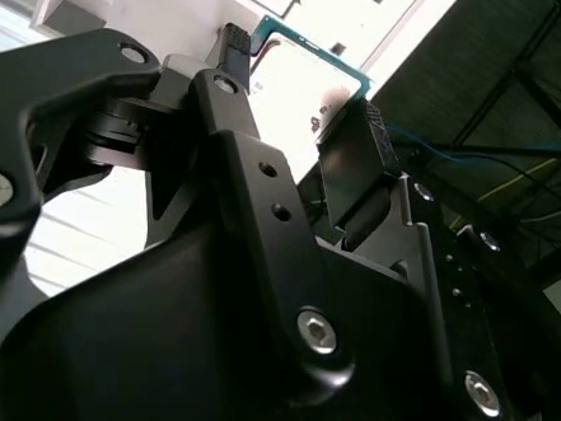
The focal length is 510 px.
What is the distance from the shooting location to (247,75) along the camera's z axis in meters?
0.13

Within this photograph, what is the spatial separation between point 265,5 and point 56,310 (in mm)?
257

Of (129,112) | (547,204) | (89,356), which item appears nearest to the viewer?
(89,356)

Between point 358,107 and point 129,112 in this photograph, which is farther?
point 358,107

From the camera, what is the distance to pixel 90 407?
0.05 m

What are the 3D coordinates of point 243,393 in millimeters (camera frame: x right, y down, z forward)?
(-5, 23, 65)

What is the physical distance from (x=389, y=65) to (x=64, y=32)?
19.9cm

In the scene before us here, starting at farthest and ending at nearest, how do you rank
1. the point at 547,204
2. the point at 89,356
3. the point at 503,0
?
1. the point at 547,204
2. the point at 503,0
3. the point at 89,356

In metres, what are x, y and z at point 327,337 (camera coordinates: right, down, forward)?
(0.006, 0.017, 0.069)

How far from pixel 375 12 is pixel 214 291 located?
27.5 cm

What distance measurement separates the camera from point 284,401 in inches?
2.61

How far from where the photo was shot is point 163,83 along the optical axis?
4.48 inches

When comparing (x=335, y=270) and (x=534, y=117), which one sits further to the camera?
(x=534, y=117)

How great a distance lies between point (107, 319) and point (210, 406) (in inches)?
0.65

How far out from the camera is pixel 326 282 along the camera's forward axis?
0.08 meters

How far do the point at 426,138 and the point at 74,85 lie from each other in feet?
4.45

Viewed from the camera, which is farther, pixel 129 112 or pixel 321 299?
pixel 129 112

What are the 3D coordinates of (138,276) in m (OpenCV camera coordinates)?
(-0.020, 0.009, 0.070)

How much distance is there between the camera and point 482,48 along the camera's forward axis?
120.5cm

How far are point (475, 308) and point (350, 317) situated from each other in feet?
0.09

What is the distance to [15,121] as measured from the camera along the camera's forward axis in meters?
0.07

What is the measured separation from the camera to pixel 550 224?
1.58 metres

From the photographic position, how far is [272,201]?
8.5 cm
